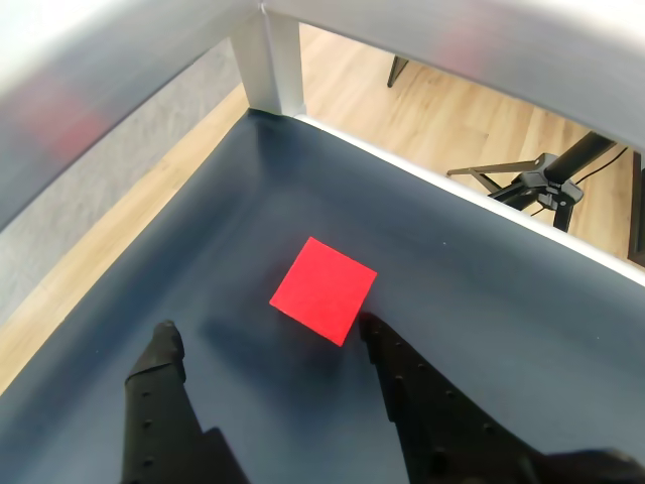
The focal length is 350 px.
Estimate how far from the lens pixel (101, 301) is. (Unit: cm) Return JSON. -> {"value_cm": 16.5}
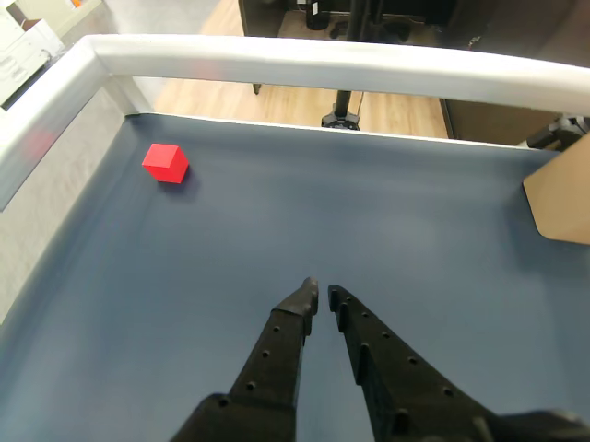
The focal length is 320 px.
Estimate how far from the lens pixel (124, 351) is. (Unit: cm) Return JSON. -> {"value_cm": 25.3}
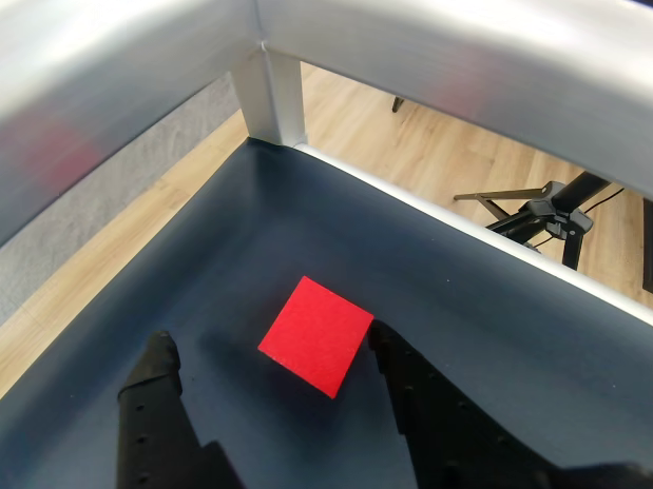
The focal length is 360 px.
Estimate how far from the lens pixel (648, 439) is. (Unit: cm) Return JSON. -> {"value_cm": 14.0}
